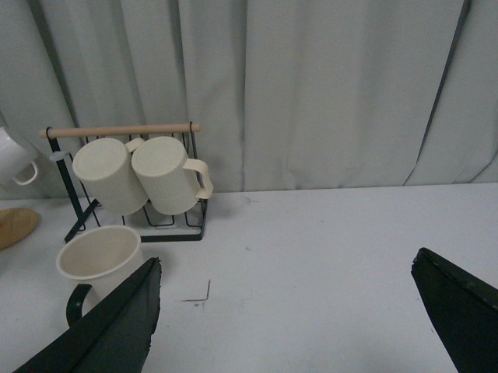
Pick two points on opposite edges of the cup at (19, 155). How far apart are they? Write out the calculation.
True size ≈ 7.8 cm
Opposite edges: (19, 137), (19, 184)
Apparent size = 184 - 137 = 47 px
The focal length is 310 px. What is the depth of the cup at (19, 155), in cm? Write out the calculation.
Depth = focal length * true size / apparent size = 310 * 7.8 / 47 = 51.4 cm
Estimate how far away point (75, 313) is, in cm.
31.2
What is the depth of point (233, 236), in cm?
52.1
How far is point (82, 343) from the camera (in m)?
0.065
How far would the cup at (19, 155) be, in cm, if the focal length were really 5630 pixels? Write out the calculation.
Depth = focal length * true size / apparent size = 5630 * 7.8 / 47 = 934.3 cm
